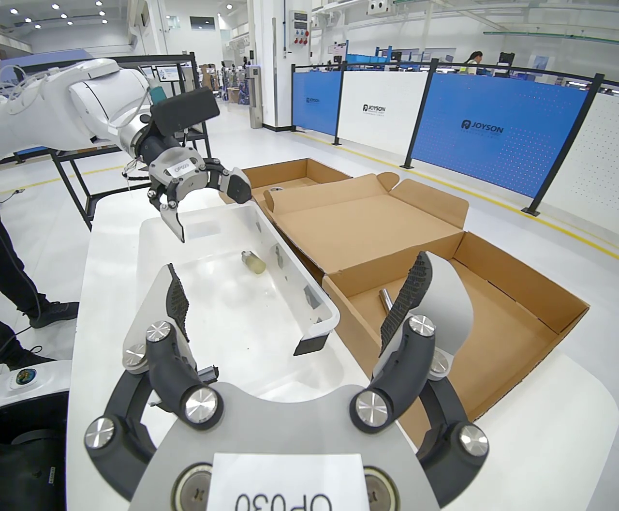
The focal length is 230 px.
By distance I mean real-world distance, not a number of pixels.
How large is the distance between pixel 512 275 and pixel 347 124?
374.2cm

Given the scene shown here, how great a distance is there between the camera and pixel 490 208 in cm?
217.7

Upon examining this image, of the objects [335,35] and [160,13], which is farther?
[335,35]

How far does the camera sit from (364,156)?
3.341 metres

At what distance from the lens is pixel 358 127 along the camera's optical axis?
11.238ft

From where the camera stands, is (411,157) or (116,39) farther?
(116,39)

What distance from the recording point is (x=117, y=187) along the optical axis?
7.200 ft

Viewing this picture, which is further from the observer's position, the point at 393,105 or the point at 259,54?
the point at 259,54

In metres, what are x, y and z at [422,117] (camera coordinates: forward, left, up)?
(2.759, -1.521, 1.627)

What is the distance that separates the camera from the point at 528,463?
20.6cm

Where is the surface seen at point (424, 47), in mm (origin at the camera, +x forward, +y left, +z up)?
(3541, -2073, 3324)

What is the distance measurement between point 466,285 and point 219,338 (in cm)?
43.2

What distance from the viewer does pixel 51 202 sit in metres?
2.065

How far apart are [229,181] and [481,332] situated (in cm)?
44.6

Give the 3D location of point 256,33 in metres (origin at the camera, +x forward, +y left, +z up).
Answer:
(3.719, 0.728, 3.645)

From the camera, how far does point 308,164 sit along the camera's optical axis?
0.780 meters

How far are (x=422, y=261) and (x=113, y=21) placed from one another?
7.152 m

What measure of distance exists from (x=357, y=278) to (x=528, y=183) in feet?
9.834

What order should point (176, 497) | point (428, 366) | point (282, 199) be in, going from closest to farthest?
1. point (176, 497)
2. point (428, 366)
3. point (282, 199)

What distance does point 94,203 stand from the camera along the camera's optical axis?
3.937 feet

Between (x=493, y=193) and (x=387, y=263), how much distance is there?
299.7 centimetres

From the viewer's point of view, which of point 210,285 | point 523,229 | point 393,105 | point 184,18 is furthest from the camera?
point 184,18

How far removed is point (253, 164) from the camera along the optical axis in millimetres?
2890
